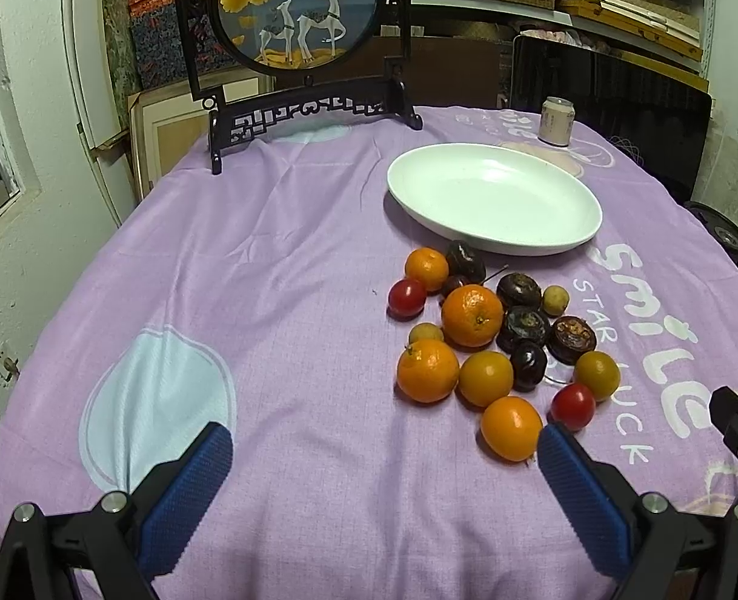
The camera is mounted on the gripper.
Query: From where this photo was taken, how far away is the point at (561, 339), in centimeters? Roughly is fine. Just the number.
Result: 25
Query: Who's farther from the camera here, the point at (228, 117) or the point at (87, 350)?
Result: point at (228, 117)
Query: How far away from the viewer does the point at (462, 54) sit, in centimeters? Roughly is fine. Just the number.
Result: 110
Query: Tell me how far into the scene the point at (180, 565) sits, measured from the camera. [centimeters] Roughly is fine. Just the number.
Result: 15
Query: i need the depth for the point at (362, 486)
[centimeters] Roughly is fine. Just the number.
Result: 19
